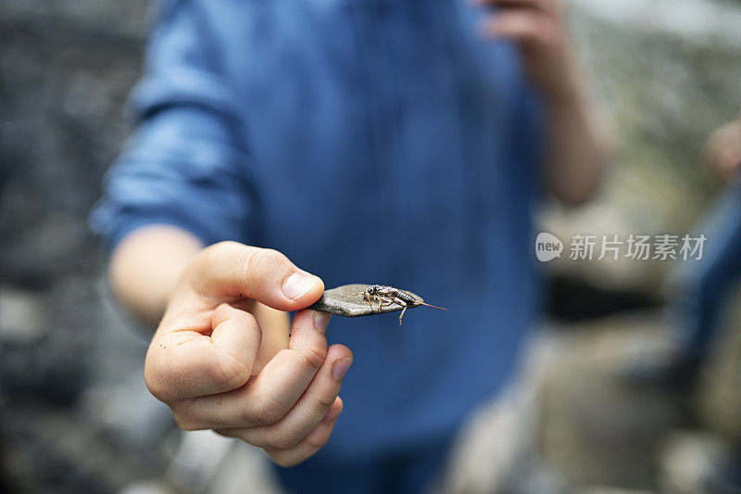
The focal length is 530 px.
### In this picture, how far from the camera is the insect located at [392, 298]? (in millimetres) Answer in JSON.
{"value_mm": 207}

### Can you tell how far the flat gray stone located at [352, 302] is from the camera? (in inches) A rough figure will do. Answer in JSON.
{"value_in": 8}

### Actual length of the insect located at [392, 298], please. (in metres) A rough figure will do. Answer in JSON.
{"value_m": 0.04}

